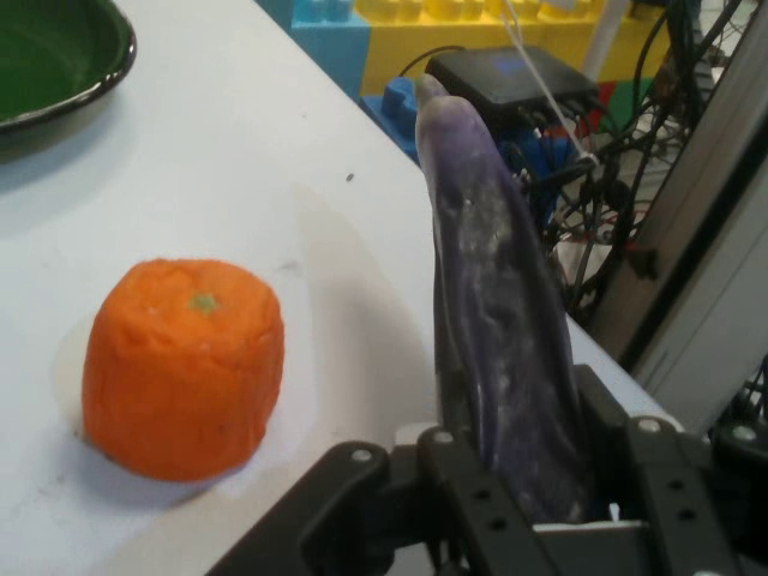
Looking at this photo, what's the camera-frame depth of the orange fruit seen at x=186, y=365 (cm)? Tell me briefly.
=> 20.0 centimetres or so.
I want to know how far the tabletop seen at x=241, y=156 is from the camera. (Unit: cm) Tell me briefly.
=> Somewhere near 37.5 centimetres.
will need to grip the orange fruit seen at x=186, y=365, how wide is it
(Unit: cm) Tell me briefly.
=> The orange fruit seen at x=186, y=365: about 5.8 centimetres.
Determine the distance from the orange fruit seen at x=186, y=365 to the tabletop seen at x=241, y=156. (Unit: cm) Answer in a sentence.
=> They're about 19.7 centimetres apart.
